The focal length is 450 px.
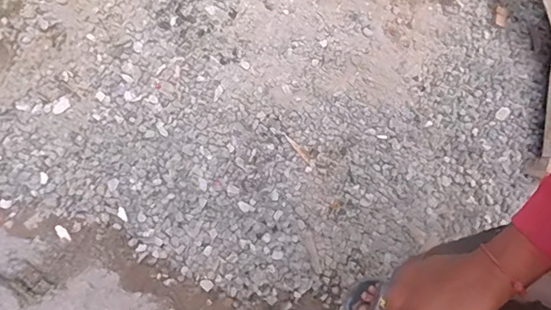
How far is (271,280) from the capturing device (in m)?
1.086

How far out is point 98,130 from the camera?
104.5 cm

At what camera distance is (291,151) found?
43.86 inches

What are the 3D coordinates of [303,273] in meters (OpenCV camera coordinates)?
(0.070, 0.285, 1.091)

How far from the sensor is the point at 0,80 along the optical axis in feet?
3.336

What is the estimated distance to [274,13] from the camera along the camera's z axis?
109.8 cm

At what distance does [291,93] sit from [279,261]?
41.1 centimetres

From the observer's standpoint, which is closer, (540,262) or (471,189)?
(540,262)

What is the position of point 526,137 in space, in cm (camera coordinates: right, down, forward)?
(71.3, -4.8, 123.0)

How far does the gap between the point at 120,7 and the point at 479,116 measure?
97.3cm

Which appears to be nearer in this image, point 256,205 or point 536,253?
point 536,253

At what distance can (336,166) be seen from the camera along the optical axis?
3.713 feet

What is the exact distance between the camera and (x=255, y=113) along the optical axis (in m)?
1.097

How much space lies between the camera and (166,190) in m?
1.065

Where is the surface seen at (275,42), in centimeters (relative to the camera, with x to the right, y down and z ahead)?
(0.0, -28.0, 110.1)

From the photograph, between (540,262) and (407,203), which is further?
(407,203)

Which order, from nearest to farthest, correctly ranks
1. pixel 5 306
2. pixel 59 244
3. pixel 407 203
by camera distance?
1. pixel 5 306
2. pixel 59 244
3. pixel 407 203

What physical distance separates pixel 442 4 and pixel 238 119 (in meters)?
0.657

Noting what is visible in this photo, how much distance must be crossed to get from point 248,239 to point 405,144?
1.547ft

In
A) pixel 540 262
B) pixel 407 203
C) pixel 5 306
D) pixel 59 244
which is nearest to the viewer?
pixel 540 262

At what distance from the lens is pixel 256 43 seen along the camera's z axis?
43.11 inches

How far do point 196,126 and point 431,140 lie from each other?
61.5 centimetres

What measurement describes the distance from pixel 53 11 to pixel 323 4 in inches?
24.77
